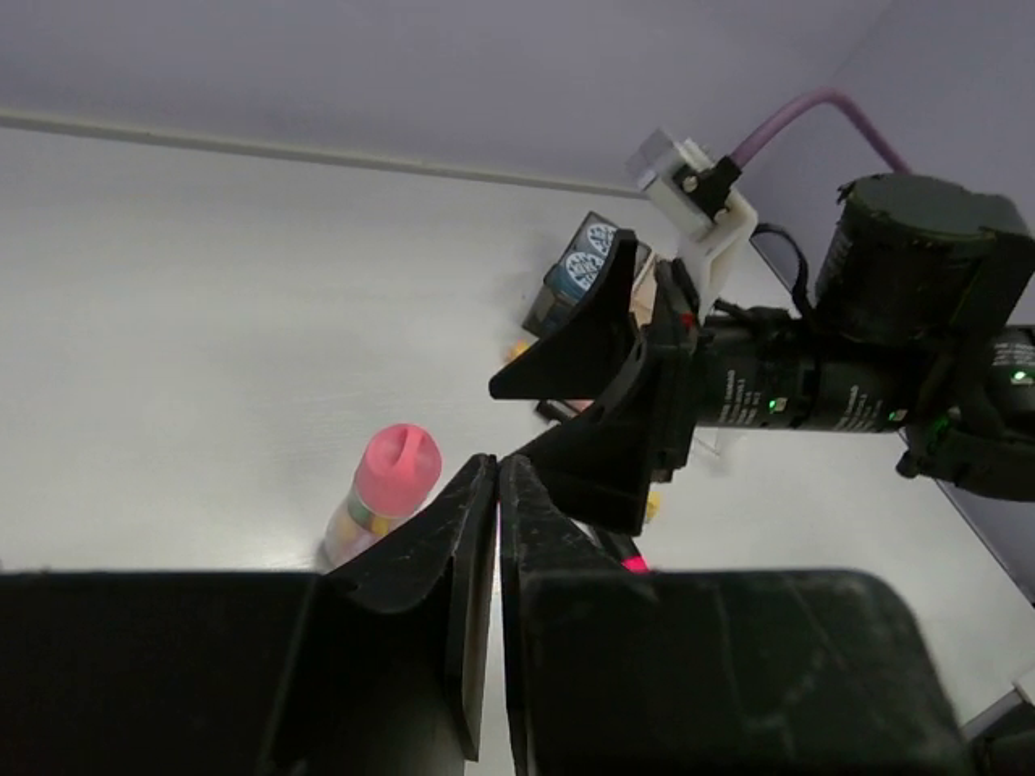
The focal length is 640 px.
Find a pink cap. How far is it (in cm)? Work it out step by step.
Position in the image: (400, 468)
Edge pixels: (377, 513), (419, 427)
Apparent size = √((419 − 377)² + (513 − 427)²) = 96 px
Real size ≈ 5.1 cm
Depth = focal length × real size / apparent size = 640 × 5.1 / 96 = 34.0 cm
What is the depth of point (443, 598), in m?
0.077
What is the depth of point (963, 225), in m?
0.240
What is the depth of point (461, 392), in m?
0.540
